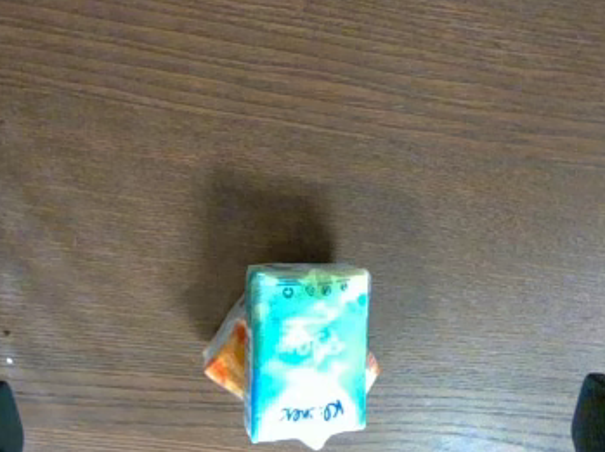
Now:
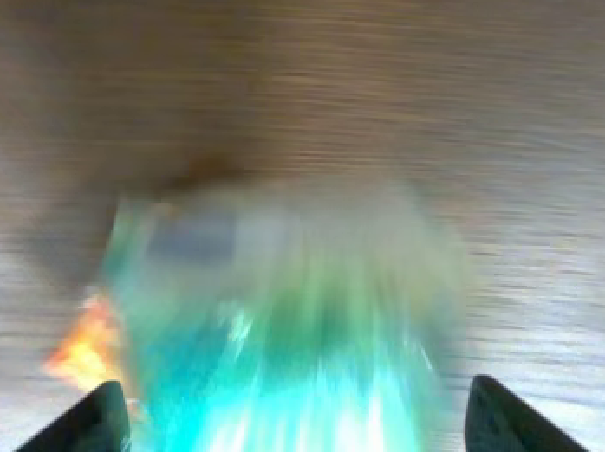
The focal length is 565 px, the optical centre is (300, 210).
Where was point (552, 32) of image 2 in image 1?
[490, 229]
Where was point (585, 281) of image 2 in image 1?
[513, 358]
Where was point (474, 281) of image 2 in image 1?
[456, 357]
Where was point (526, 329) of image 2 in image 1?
[484, 389]
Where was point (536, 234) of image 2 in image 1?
[487, 330]
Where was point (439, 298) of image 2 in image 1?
[437, 367]
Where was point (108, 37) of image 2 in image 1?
[288, 218]
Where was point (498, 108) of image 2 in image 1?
[467, 262]
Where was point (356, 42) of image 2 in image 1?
[404, 229]
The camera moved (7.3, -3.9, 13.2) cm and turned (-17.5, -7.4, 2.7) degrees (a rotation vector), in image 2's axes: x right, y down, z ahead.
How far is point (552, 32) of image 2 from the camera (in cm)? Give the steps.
Same point in image 1: (490, 229)
Lens distortion: small
With the camera's turn undone = (490, 229) rotated by (17.5, 7.4, -2.7) degrees = (582, 36)
Shift in x = 582 − 552 = 30 px
Pixels from centre = 582 − 300 = 282 px
Depth = (focal length × move right − pixels from centre × move ahead) / shift = (565 × 7.3 − 282 × 13.2) / 30 = (4124.5 − 3722.4) / 30 = 402.1 / 30 = 13.4 cm
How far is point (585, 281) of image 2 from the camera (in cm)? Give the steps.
Same point in image 1: (513, 358)
Lens distortion: small
With the camera's turn undone = (513, 358) rotated by (17.5, 7.4, -2.7) degrees = (596, 173)
Shift in y = 173 − 281 = -108 px
Pixels from centre = 173 − 210 = -37 px
Depth = (focal length × move down − pixels from centre × move ahead) / shift = (565 × (-3.9) − (-37) × 13.2) / (-108) = (-2203.5 − (-488.4)) / (-108) = -1715.1 / (-108) = 15.9 cm
